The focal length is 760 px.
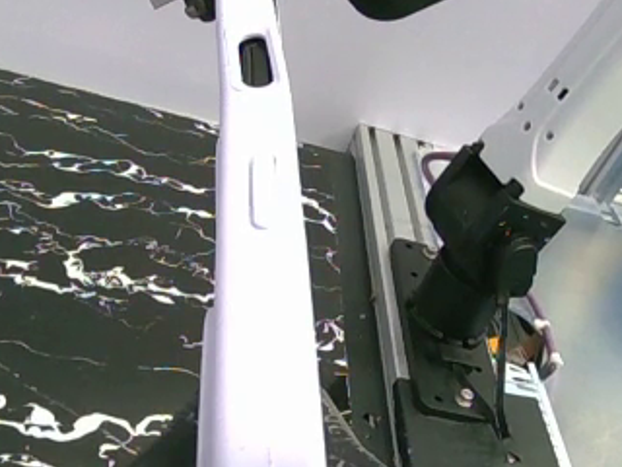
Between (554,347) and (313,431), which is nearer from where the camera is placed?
(313,431)

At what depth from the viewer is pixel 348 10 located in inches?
31.30

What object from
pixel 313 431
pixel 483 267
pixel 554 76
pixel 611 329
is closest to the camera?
pixel 313 431

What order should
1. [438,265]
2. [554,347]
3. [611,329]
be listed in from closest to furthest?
1. [438,265]
2. [554,347]
3. [611,329]

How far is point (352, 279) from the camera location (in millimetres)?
650

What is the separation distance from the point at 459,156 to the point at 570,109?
87 mm

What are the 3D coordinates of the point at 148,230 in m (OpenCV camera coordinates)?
(-0.130, -0.002, 0.607)

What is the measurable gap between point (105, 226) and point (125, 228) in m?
0.015

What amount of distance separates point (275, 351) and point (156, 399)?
0.414 meters

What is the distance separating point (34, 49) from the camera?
78.4 centimetres

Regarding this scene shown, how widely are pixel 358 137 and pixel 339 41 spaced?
10.5 centimetres

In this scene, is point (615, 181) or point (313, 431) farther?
point (615, 181)

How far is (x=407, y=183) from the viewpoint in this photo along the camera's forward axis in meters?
0.796

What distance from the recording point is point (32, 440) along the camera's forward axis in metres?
0.423

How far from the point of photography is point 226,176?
11.1 cm

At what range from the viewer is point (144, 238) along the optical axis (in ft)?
1.963

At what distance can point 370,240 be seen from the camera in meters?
0.704

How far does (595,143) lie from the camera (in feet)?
1.638

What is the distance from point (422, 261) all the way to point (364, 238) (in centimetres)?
6.4

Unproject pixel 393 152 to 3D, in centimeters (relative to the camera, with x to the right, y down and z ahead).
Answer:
(8.9, -8.6, 84.1)

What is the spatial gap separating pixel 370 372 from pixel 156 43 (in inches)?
16.68

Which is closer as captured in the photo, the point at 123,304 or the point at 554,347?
the point at 123,304

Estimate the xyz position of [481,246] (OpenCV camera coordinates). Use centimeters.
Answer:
(11.6, 1.0, 52.6)
